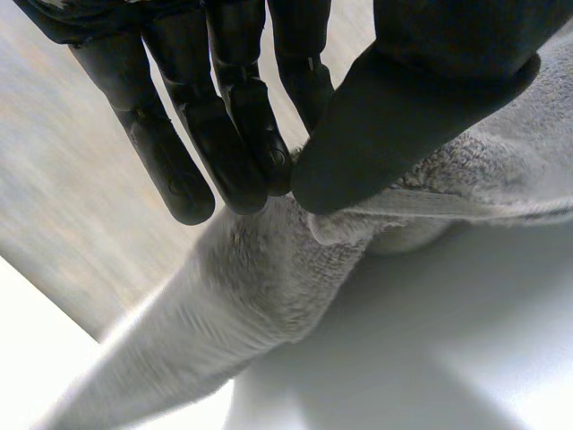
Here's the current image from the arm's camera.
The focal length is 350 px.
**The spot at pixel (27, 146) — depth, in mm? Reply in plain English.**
The camera is separated from the spot at pixel (27, 146) by 594 mm.

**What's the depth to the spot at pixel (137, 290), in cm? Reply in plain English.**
The spot at pixel (137, 290) has a depth from the camera of 68.3 cm.

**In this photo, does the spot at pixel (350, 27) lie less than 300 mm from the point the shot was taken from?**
No.

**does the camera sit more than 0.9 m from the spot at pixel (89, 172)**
No.

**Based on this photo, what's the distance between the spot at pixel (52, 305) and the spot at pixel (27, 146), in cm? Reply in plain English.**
Straight-line distance, the spot at pixel (52, 305) to the spot at pixel (27, 146): 28.6 cm.

